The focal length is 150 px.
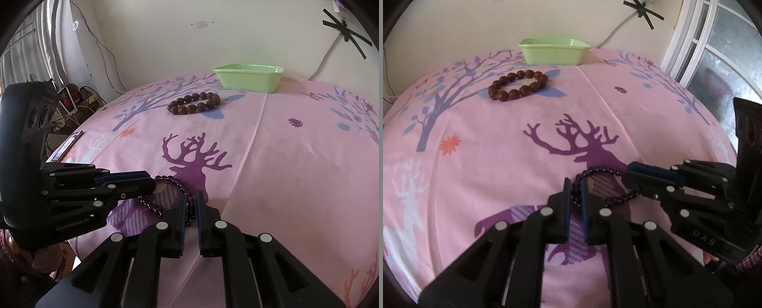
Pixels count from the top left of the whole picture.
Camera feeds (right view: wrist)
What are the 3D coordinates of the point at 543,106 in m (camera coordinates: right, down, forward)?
(-0.042, -0.060, 0.191)

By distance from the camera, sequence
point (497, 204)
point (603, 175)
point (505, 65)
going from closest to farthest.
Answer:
point (497, 204) → point (603, 175) → point (505, 65)

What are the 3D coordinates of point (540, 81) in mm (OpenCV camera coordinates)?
(-53, -109, 210)

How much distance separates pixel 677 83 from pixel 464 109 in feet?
2.253

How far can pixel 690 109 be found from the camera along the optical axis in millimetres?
295

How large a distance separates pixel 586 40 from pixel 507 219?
560 millimetres

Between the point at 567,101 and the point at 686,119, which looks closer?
the point at 567,101

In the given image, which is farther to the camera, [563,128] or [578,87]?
[578,87]

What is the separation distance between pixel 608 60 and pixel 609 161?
412 mm

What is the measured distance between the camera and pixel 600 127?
7.14 inches

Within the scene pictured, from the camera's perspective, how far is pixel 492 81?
225mm

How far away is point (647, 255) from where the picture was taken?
1.99 inches

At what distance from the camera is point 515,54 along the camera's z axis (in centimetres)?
35.1

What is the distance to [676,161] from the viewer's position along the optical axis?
0.168 m

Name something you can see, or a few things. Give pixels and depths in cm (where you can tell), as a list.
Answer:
- window [715,47]
- light green rectangular tray [552,55]: 27.7 cm
- pink bedsheet [501,146]: 14.0 cm

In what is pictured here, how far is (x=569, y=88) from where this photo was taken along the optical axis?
23.0 cm

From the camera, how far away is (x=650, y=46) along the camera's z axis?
18.61 inches

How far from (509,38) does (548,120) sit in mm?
396
